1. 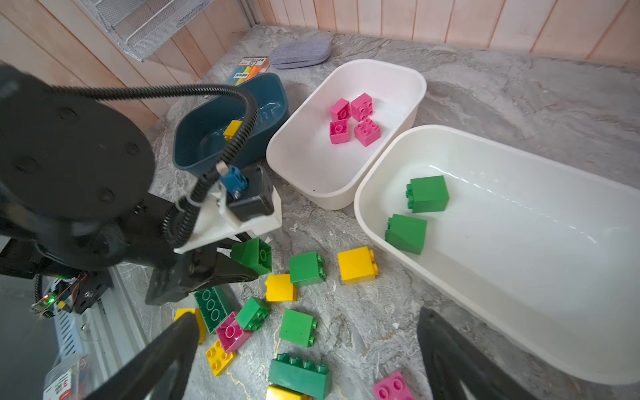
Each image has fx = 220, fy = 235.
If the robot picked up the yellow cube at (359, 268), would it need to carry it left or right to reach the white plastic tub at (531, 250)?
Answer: right
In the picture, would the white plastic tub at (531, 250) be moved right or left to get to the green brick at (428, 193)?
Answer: left
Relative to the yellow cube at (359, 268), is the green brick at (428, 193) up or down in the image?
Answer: up
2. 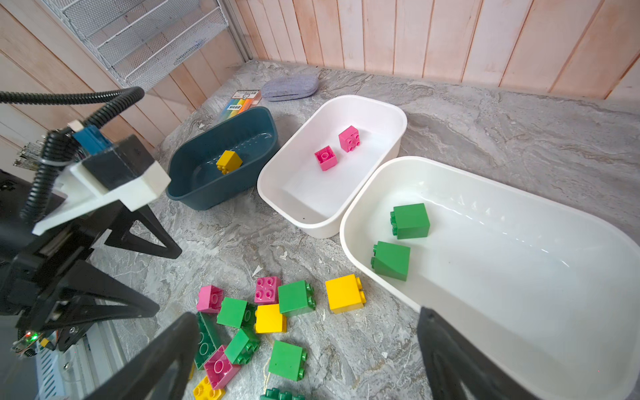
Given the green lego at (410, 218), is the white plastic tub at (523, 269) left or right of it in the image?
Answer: right
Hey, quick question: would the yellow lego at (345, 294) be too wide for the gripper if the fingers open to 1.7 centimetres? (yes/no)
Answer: yes
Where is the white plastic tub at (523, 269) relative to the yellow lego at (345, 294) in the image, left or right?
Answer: right
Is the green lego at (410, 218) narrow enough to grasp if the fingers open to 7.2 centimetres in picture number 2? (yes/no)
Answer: yes
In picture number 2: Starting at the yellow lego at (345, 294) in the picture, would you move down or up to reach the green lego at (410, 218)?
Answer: up
